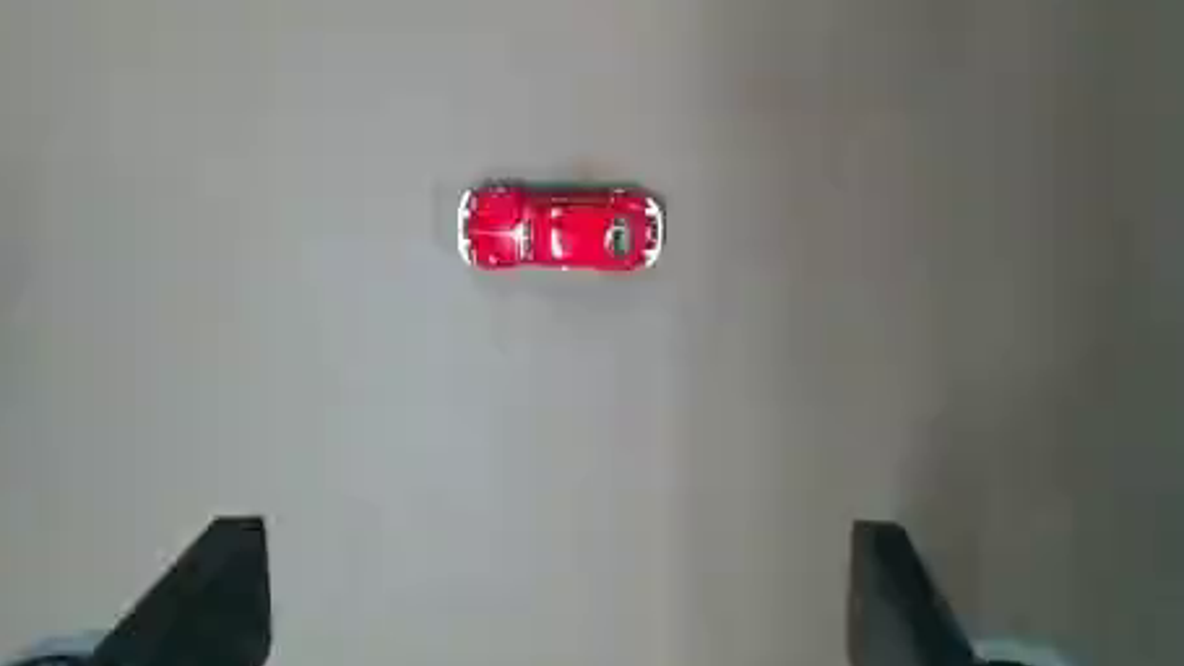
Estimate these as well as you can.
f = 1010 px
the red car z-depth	570 mm
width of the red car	46 mm
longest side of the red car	116 mm
